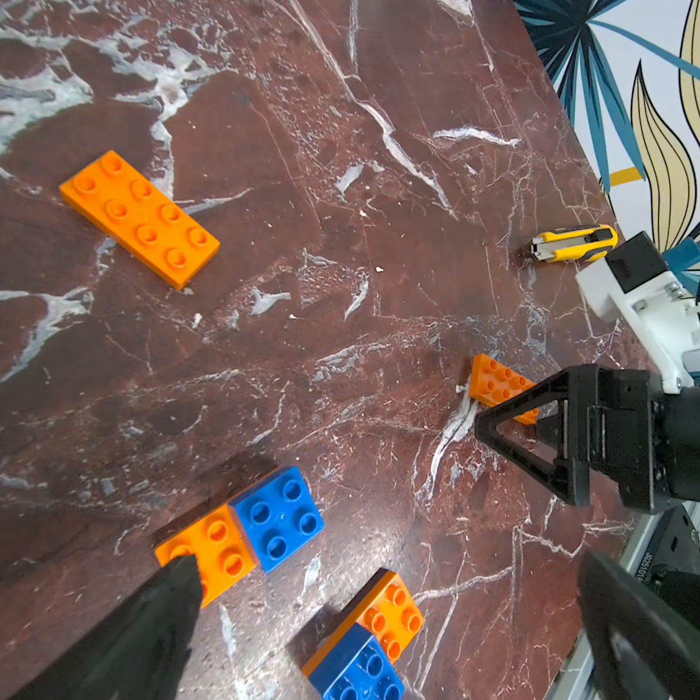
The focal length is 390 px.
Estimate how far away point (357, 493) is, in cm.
23.2
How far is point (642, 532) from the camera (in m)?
0.36
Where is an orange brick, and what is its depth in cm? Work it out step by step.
Location: (111, 193)
Edges: (118, 243), (160, 192)
Size in the image = sqrt((160 - 118)^2 + (243 - 192)^2) = 66 px
Physical size: about 3.2 cm
Distance from the camera = focal length * physical size / size in the image = 390 * 3.2 / 66 = 18.9 cm
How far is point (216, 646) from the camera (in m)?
0.18
